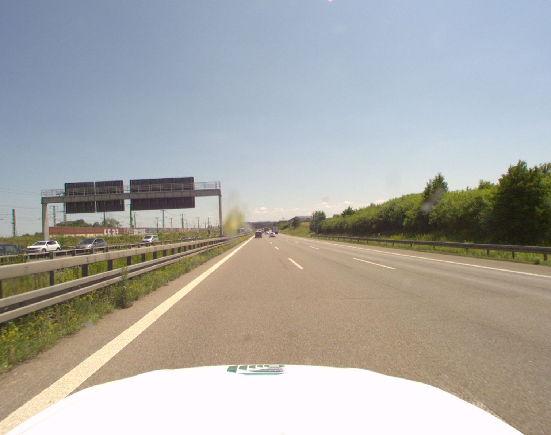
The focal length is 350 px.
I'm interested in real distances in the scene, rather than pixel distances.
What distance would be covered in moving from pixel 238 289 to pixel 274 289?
97cm

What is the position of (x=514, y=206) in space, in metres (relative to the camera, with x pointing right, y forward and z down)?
(20.19, 31.81, -0.83)

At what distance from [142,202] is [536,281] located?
150ft

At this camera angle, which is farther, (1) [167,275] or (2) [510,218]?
(2) [510,218]

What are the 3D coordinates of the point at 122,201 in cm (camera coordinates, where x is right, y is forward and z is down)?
(-2152, 4806, -214)

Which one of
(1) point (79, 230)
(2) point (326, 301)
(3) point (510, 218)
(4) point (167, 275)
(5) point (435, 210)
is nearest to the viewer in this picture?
(2) point (326, 301)

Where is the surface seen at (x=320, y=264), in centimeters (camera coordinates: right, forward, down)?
(206, 1702, 226)

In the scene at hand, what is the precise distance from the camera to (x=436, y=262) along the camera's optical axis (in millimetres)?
17940

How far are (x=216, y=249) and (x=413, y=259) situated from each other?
42.3 feet

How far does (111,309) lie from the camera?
264 inches

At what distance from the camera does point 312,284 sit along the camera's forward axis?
10.4 m

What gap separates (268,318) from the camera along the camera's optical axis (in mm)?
6302

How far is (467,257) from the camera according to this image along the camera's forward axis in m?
20.8

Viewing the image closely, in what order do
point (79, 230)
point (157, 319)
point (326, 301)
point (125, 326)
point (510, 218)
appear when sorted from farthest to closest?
point (79, 230) > point (510, 218) > point (326, 301) > point (157, 319) > point (125, 326)

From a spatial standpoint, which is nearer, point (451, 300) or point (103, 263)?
point (451, 300)

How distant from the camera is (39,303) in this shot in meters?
5.14

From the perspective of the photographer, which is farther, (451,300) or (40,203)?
(40,203)

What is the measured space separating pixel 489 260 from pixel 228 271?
1346cm

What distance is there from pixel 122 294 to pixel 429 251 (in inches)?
937

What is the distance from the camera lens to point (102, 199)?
46.7m

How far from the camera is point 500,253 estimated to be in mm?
20152

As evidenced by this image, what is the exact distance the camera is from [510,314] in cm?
676

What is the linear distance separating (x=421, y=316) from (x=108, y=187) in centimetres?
4929
